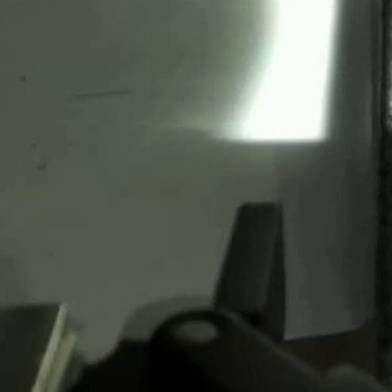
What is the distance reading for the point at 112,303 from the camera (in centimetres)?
27.0

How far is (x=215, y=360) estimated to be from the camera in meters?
0.109

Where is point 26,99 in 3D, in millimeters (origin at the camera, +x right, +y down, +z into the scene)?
(-43, -26, 261)

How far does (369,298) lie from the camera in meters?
0.255

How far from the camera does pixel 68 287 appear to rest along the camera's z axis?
0.272 metres

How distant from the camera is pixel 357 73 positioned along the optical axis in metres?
0.239

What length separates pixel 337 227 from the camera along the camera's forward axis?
0.824ft

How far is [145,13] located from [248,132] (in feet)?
0.131

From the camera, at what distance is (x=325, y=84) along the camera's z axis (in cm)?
24.1

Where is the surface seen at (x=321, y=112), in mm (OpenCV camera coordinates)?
(33, -22, 244)

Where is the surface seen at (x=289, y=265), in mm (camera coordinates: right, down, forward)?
(25, 19, 255)

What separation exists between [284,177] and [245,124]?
0.017m

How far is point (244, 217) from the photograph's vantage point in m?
0.147

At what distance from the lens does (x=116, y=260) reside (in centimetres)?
26.7
